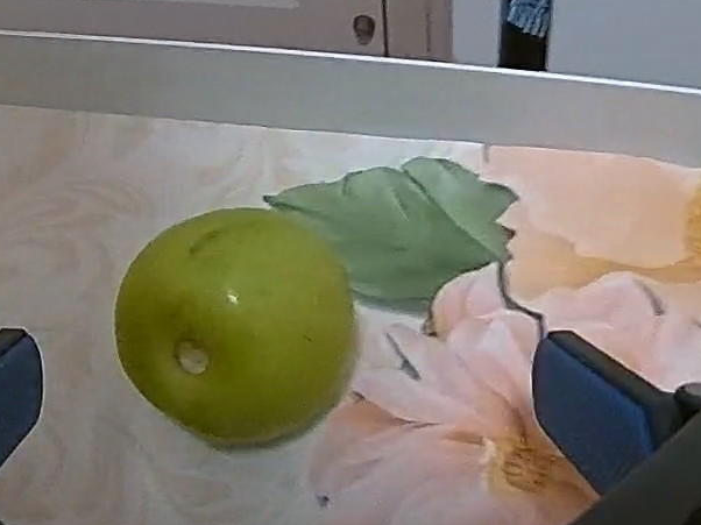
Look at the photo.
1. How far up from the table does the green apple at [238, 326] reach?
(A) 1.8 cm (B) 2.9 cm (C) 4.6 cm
(C) 4.6 cm
